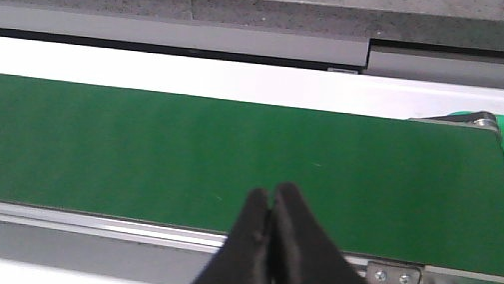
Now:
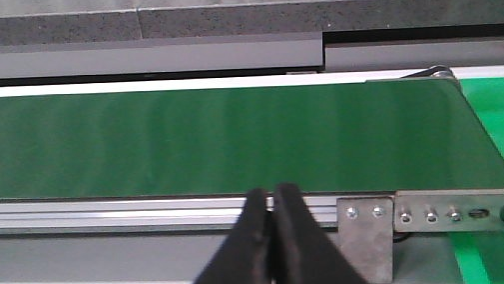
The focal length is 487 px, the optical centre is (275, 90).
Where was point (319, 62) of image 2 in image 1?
[362, 63]
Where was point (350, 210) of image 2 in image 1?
[379, 273]
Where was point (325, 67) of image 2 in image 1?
[367, 68]
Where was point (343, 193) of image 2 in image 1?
[375, 257]
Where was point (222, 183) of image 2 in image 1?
hidden
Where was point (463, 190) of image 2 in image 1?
[487, 275]
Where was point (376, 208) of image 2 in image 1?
[404, 275]
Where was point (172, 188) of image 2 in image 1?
[219, 222]
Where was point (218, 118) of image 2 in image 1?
[263, 142]
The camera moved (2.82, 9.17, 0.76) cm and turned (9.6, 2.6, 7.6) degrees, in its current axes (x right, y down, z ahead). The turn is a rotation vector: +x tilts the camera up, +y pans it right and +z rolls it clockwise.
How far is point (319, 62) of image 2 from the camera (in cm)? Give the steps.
Match in image 1: (362, 63)
Lens distortion: small
With the camera's turn undone = (362, 63) rotated by (-9.6, -2.6, -7.6) degrees = (341, 135)
Shift in y = 135 - 62 = 73 px
Pixels from centre = 135 - 90 = 45 px
Depth = (focal length · move down - pixels from centre · move ahead) / shift = (487 · 9.17 - 45 · 0.76) / 73 = (4465.79 - 34.2) / 73 = 4431.59 / 73 = 60.7 cm
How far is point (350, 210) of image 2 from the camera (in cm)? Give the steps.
Match in image 1: (379, 273)
Lens distortion: small
With the camera's turn undone = (379, 273) rotated by (-9.6, -2.6, -7.6) degrees = (394, 355)
Shift in y = 355 - 210 = 145 px
Pixels from centre = 355 - 90 = 265 px
Depth = (focal length · move down - pixels from centre · move ahead) / shift = (487 · 9.17 - 265 · 0.76) / 145 = (4465.79 - 201.4) / 145 = 4264.39 / 145 = 29.4 cm
